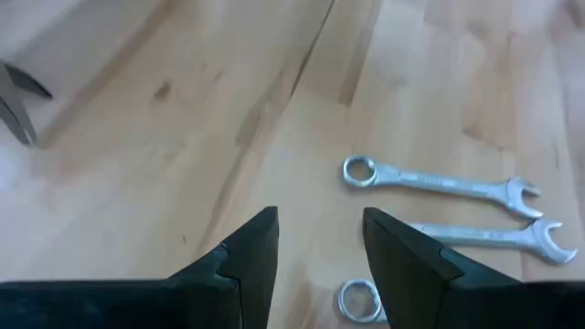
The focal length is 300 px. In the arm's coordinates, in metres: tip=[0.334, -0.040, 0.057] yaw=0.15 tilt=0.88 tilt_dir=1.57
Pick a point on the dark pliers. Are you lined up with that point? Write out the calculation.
Dark pliers: at (15, 78)
Spot straight below the gripper: (293, 257)
Error right in the picture: about -0.178 m
Error up in the picture: about 0.102 m
Picture right, in the arm's axes = (cos(yaw), sin(yaw)) = (cos(0.15), sin(0.15)) = (0.989, 0.149)
Picture up, in the arm's axes = (-sin(yaw), cos(yaw)) = (-0.149, 0.989)
Move = error right * picture right + error up * picture up = -0.178 * (0.989, 0.149) + 0.102 * (-0.149, 0.989) = (-0.191, 0.074) m
New position = tip + move = (0.334, -0.040) + (-0.191, 0.074) = (0.143, 0.034) m
Length of the move = sqrt((-0.191)^2 + 0.074^2) = 0.205 m
Lined up (within 0.02 m)? 0.205 >= 0.02, so no
